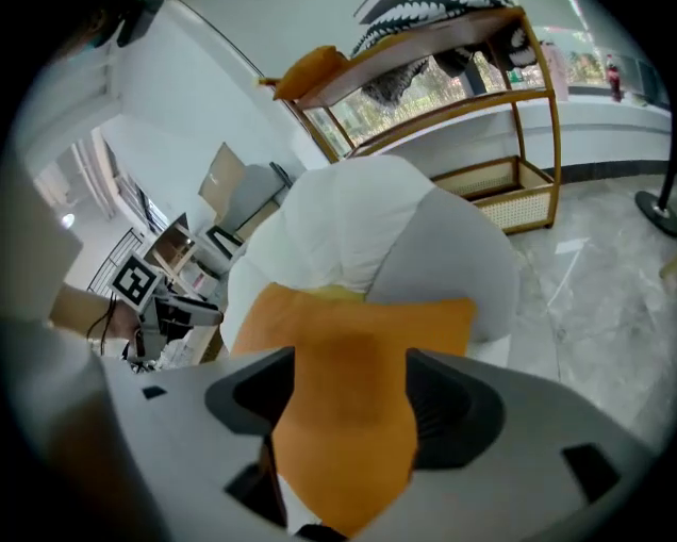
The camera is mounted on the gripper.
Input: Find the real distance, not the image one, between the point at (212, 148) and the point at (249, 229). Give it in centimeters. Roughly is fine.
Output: ~69 cm
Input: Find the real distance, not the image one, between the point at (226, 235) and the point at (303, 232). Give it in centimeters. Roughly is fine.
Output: ~62 cm
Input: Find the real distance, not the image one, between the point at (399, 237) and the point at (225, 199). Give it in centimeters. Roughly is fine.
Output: ~137 cm
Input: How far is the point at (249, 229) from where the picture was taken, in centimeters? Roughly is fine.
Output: It's about 125 cm away.
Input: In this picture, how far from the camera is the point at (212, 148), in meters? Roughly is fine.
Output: The depth is 0.77 m.
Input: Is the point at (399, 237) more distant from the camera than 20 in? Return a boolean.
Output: False
